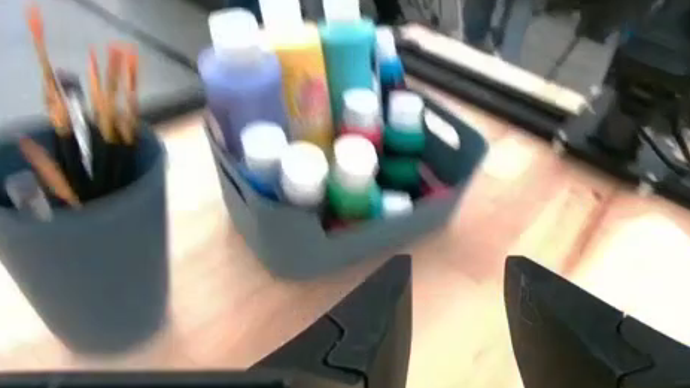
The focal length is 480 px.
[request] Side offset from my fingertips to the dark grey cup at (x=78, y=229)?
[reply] 6.4 inches to the left or so.
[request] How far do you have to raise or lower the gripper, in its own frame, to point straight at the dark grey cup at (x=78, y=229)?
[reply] The up/down offset of the dark grey cup at (x=78, y=229) from the tool axis, in the gripper's frame, is 1.2 inches down.
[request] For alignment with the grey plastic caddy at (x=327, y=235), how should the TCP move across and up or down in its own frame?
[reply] It's 2.8 inches to the left and 3.1 inches down in the gripper's frame.
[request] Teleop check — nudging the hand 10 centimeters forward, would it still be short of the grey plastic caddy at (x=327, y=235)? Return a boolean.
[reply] True
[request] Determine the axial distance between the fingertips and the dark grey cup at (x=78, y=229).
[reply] Around 3.9 inches to go.
